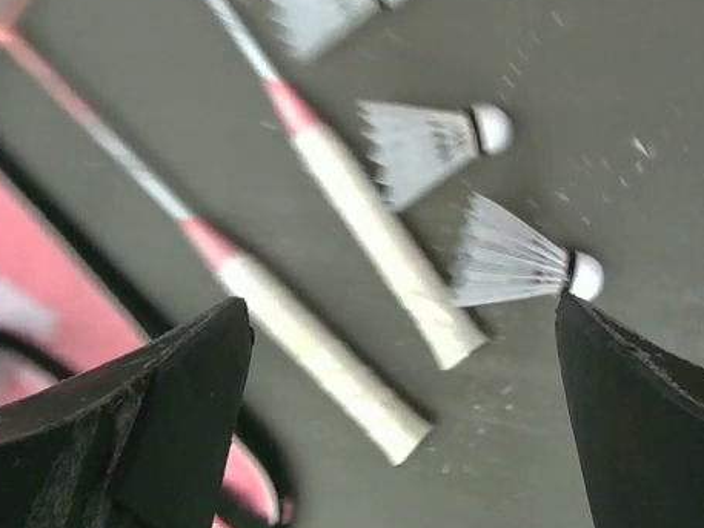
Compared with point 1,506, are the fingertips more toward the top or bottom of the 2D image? top
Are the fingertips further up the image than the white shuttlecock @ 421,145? no
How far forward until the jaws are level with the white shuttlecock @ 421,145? 17.4 centimeters
